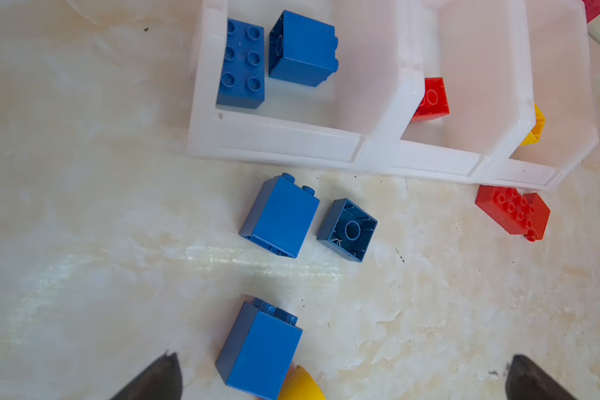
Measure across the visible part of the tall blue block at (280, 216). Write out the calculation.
Actual span ≈ 4.0 cm
Edge pixels: (266, 248), (296, 185)
Span in pixels = sqrt((296 - 266)^2 + (248 - 185)^2) = 70 px
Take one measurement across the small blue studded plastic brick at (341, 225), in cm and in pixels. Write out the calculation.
Actual span ≈ 3.7 cm
Edge pixels: (325, 217), (370, 241)
Span in pixels = sqrt((370 - 325)^2 + (241 - 217)^2) = 51 px
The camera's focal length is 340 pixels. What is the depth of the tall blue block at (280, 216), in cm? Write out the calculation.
Depth = focal length * actual span / span in pixels = 340 * 4.0 / 70 = 19.4 cm
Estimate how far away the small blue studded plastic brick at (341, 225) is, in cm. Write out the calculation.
Depth = focal length * actual span / span in pixels = 340 * 3.7 / 51 = 24.7 cm
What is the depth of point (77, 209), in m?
0.179
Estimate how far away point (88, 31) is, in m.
0.191
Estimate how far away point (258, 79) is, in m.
0.213
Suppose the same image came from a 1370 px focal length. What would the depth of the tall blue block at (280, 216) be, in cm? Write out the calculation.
Depth = focal length * actual span / span in pixels = 1370 * 4.0 / 70 = 78.3 cm
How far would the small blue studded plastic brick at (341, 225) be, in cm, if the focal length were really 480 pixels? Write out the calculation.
Depth = focal length * actual span / span in pixels = 480 * 3.7 / 51 = 34.8 cm
